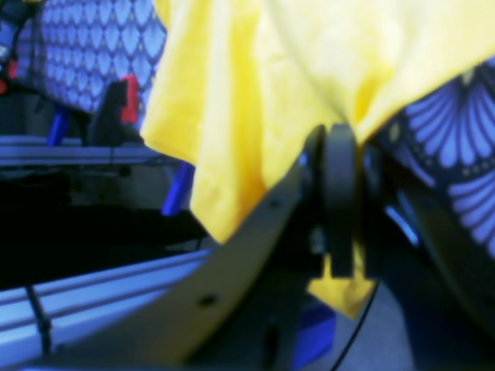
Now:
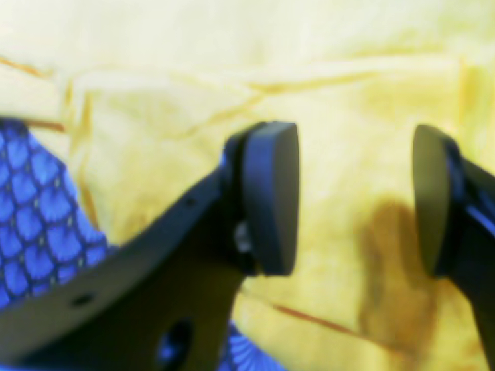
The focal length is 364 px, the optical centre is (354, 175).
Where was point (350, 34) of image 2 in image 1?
out of view
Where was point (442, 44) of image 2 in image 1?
out of view
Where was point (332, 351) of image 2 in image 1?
out of view
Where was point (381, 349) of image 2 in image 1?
out of view
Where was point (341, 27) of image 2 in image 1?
out of view
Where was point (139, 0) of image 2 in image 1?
out of view
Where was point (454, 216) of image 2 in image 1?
on the gripper
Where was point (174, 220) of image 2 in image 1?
on the gripper
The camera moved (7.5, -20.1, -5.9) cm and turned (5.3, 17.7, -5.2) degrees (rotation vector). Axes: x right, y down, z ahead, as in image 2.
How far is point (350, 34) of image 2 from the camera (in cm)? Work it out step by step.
Match in image 1: out of view, so can't triangulate
Depth by eye ≈ 16.2 cm
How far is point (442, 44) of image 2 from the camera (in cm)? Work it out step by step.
Match in image 1: out of view, so can't triangulate
Depth by eye ≈ 14.6 cm
